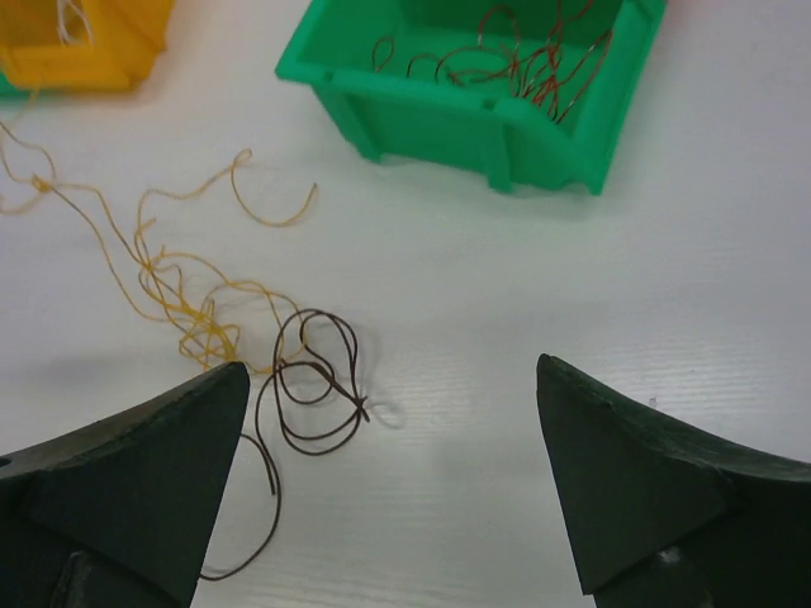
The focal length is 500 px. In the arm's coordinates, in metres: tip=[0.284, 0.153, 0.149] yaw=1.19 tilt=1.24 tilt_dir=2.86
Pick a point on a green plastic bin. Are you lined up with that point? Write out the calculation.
Green plastic bin: at (479, 129)
Spot straight below the gripper: (469, 425)
Offset right in the picture ≈ 0.024 m
Offset up in the picture ≈ 0.134 m
Picture right, in the arm's axes = (cos(yaw), sin(yaw)) = (cos(1.19), sin(1.19)) = (0.372, 0.928)
Picture up, in the arm's axes = (-sin(yaw), cos(yaw)) = (-0.928, 0.372)
Move = offset right × picture right + offset up × picture up = 0.024 × (0.372, 0.928) + 0.134 × (-0.928, 0.372) = (-0.115, 0.072) m
New position = tip + move = (0.284, 0.153) + (-0.115, 0.072) = (0.169, 0.225) m
Distance to move = √((-0.115)² + 0.072²) = 0.136 m
Lined up (within 0.02 m)? 0.136 ≥ 0.02, so no
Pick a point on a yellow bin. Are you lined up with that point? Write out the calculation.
Yellow bin: at (55, 50)
Spot straight below the gripper: (469, 425)
Offset right in the picture ≈ -0.301 m
Offset up in the picture ≈ 0.292 m
Picture right, in the arm's axes = (cos(yaw), sin(yaw)) = (cos(1.19), sin(1.19)) = (0.372, 0.928)
Picture up, in the arm's axes = (-sin(yaw), cos(yaw)) = (-0.928, 0.372)
Move = offset right × picture right + offset up × picture up = -0.301 × (0.372, 0.928) + 0.292 × (-0.928, 0.372) = (-0.383, -0.171) m
New position = tip + move = (0.284, 0.153) + (-0.383, -0.171) = (-0.099, -0.018) m
Distance to move = √((-0.383)² + (-0.171)²) = 0.419 m
Lined up (within 0.02 m)? 0.419 ≥ 0.02, so no
